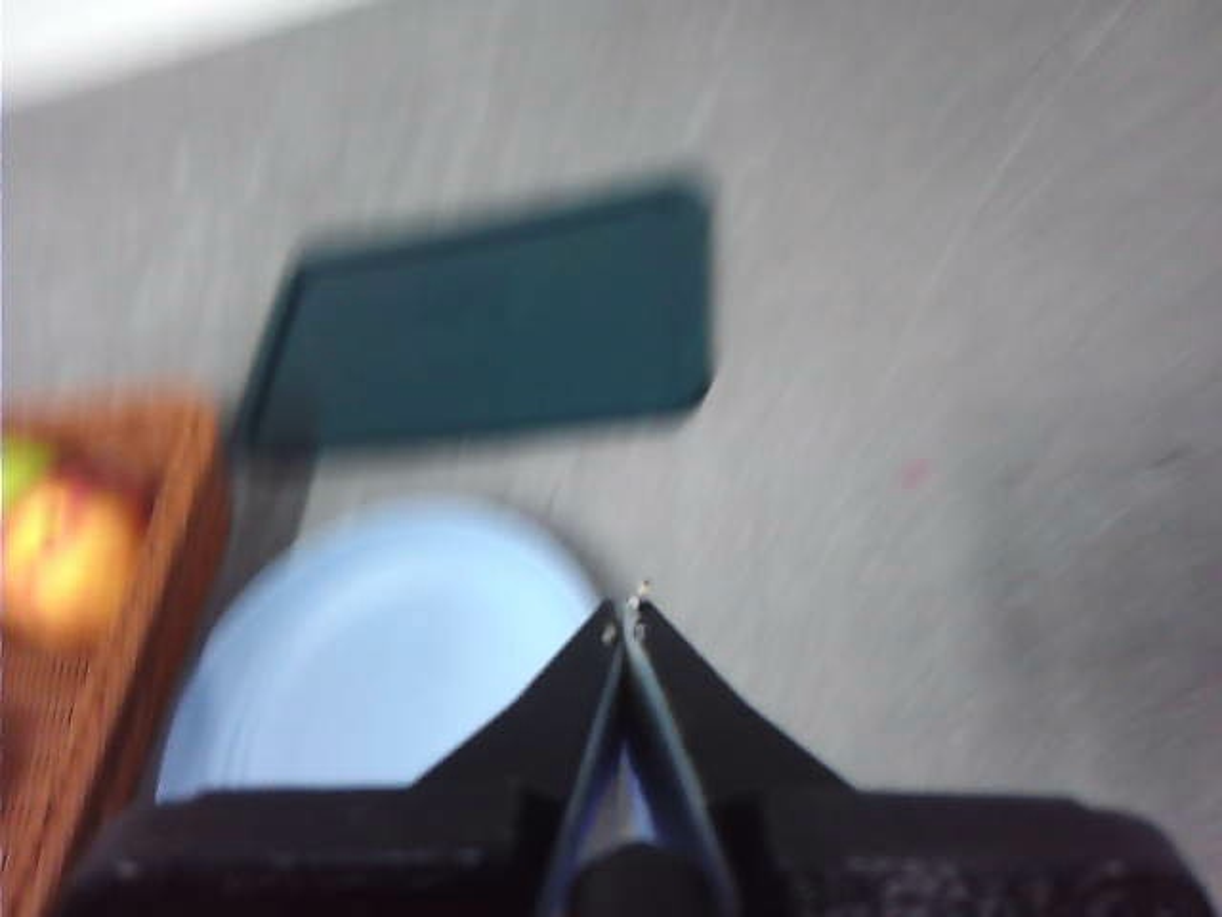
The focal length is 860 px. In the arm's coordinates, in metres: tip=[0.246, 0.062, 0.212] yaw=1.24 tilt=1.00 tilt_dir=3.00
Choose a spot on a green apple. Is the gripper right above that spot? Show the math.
Green apple: at (27, 459)
Where the gripper would land: (787, 856)
Error right in the image ≈ -0.357 m
Error up in the image ≈ 0.189 m
Image right, in the arm's axes = (cos(yaw), sin(yaw)) = (cos(1.24), sin(1.24)) = (0.325, 0.946)
Image up, in the arm's axes = (-sin(yaw), cos(yaw)) = (-0.946, 0.325)
Move = error right × image right + error up × image up = -0.357 × (0.325, 0.946) + 0.189 × (-0.946, 0.325) = (-0.295, -0.276) m
New position = tip + move = (0.246, 0.062) + (-0.295, -0.276) = (-0.049, -0.214) m
Length of the move = √((-0.295)² + (-0.276)²) = 0.404 m
Lined up (within 0.02 m)? 0.404 ≥ 0.02, so no
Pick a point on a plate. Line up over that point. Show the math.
Plate: at (401, 629)
Where the gripper would land: (787, 856)
Error right in the image ≈ -0.163 m
Error up in the image ≈ 0.100 m
Image right, in the arm's axes = (cos(yaw), sin(yaw)) = (cos(1.24), sin(1.24)) = (0.325, 0.946)
Image up, in the arm's axes = (-sin(yaw), cos(yaw)) = (-0.946, 0.325)
Move = error right × image right + error up × image up = -0.163 × (0.325, 0.946) + 0.100 × (-0.946, 0.325) = (-0.148, -0.122) m
New position = tip + move = (0.246, 0.062) + (-0.148, -0.122) = (0.098, -0.060) m
Length of the move = √((-0.148)² + (-0.122)²) = 0.192 m
Lined up to begin with (within 0.02 m)? 0.192 ≥ 0.02, so no
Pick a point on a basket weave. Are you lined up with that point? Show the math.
Basket weave: at (83, 717)
Where the gripper would land: (787, 856)
Error right in the image ≈ -0.268 m
Error up in the image ≈ 0.053 m
Image right, in the arm's axes = (cos(yaw), sin(yaw)) = (cos(1.24), sin(1.24)) = (0.325, 0.946)
Image up, in the arm's axes = (-sin(yaw), cos(yaw)) = (-0.946, 0.325)
Move = error right × image right + error up × image up = -0.268 × (0.325, 0.946) + 0.053 × (-0.946, 0.325) = (-0.137, -0.236) m
New position = tip + move = (0.246, 0.062) + (-0.137, -0.236) = (0.109, -0.174) m
Length of the move = √((-0.137)² + (-0.236)²) = 0.273 m
Lined up (within 0.02 m)? 0.273 ≥ 0.02, so no
